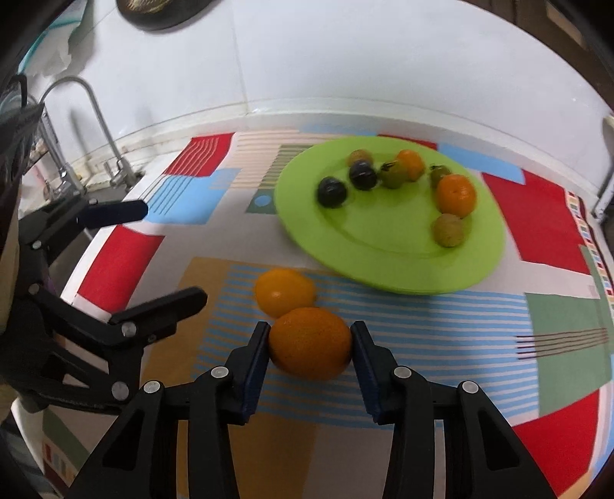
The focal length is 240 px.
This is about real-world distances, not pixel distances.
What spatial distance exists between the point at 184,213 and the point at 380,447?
268 millimetres

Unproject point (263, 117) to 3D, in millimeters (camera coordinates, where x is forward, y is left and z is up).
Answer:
(286, 67, 210)

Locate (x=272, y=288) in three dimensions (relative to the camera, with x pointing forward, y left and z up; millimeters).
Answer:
(135, 22, -14)

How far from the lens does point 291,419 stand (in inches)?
4.43

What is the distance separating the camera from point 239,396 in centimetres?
6.9

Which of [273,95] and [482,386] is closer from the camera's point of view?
[482,386]

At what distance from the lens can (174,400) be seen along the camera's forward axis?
63mm

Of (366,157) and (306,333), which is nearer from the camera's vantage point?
(306,333)

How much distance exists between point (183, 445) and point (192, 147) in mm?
373

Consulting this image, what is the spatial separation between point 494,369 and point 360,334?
11.2cm

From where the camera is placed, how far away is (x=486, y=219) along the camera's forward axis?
17.3cm

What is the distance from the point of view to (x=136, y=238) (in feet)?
0.676

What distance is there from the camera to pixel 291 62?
22.5cm

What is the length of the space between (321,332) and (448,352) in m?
0.093

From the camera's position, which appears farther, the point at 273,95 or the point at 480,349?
the point at 273,95

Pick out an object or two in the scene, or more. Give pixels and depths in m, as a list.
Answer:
- tangerine [456,194]: 0.169 m
- orange [310,347]: 0.096 m
- green plate [472,268]: 0.143 m

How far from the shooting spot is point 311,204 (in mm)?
197

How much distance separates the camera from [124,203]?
128mm
